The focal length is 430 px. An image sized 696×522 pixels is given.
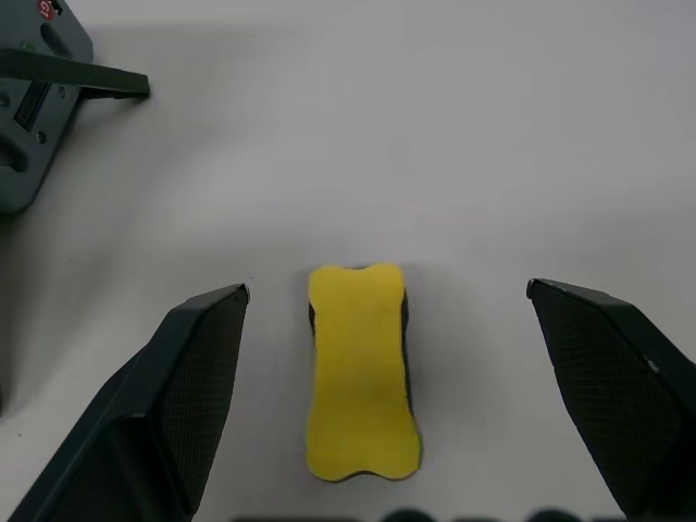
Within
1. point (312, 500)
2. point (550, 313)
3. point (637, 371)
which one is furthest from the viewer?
point (312, 500)

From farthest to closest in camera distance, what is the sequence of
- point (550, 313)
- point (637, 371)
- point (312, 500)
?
point (312, 500)
point (550, 313)
point (637, 371)

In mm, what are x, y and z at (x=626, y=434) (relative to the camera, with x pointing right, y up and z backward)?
(46, -28, -69)

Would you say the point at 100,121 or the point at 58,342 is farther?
the point at 100,121

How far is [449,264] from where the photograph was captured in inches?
7.13

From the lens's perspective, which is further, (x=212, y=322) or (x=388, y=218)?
(x=388, y=218)

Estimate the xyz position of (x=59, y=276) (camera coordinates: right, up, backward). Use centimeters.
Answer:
(-12.2, -0.7, -18.4)

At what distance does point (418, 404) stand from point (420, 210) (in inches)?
3.43

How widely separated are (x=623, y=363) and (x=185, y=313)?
74 millimetres

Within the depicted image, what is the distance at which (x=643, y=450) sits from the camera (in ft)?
0.21

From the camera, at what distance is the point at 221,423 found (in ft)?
0.27

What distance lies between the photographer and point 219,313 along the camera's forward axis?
0.267ft

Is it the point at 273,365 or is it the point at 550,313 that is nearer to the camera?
the point at 550,313

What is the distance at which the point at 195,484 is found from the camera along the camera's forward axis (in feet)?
0.23

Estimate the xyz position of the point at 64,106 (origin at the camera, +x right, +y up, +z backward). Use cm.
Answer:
(-14.6, 8.1, -22.3)

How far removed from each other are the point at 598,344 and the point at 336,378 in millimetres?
91

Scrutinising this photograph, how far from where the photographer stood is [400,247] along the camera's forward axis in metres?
0.19

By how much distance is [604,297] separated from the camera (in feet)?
0.27

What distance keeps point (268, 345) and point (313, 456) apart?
46 mm

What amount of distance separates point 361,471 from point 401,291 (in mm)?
64

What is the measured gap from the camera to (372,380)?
148mm

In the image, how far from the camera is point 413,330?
0.544 feet

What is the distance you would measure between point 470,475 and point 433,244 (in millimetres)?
91
